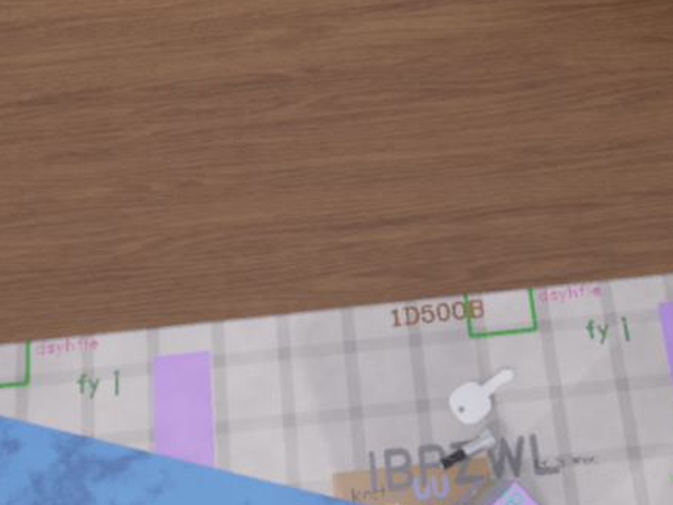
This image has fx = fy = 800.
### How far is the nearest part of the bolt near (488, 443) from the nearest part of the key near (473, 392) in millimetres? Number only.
6

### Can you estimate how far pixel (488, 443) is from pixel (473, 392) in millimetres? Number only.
31

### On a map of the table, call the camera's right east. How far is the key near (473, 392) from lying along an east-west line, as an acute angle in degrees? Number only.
35

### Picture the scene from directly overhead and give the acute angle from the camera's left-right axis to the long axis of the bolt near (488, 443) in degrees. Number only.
27

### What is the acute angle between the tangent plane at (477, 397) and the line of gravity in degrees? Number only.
89

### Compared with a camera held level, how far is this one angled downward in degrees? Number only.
74

